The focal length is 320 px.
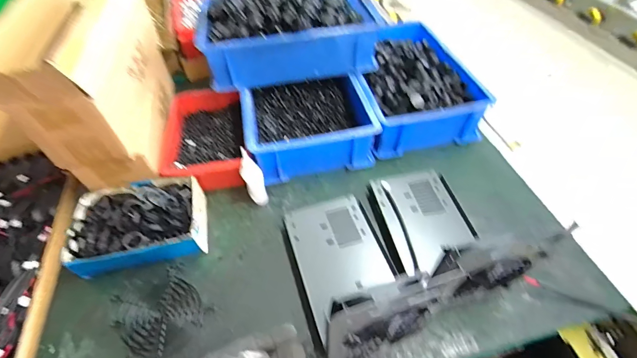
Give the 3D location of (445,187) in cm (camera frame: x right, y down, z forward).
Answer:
(19.6, 1.4, 50.1)

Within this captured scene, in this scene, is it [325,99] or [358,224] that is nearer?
[358,224]

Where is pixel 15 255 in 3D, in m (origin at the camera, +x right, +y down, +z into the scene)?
(-0.435, 0.110, 0.465)

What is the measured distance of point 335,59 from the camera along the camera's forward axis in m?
0.551

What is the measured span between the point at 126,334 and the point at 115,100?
28.6 cm

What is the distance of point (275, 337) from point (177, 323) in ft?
0.470

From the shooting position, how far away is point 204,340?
1.226 feet

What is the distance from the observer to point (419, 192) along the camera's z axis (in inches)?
19.40

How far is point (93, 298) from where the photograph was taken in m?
0.409

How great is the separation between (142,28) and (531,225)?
26.17 inches

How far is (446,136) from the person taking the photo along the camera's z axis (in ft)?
1.880

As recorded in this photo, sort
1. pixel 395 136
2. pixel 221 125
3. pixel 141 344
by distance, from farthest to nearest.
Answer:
pixel 221 125, pixel 395 136, pixel 141 344

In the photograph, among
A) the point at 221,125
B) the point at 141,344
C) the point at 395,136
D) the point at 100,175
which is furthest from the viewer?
the point at 221,125

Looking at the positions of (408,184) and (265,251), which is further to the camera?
(408,184)

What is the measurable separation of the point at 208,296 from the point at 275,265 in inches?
3.55

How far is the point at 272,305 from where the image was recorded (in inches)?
15.94

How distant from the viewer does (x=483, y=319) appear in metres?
0.390

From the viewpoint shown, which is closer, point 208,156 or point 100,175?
point 100,175

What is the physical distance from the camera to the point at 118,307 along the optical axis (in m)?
0.400

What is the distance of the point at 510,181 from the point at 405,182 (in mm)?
171

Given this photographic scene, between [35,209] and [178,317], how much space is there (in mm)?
328

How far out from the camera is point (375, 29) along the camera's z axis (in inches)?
20.39

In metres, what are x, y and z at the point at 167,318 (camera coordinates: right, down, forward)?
(-0.181, 0.168, 0.389)
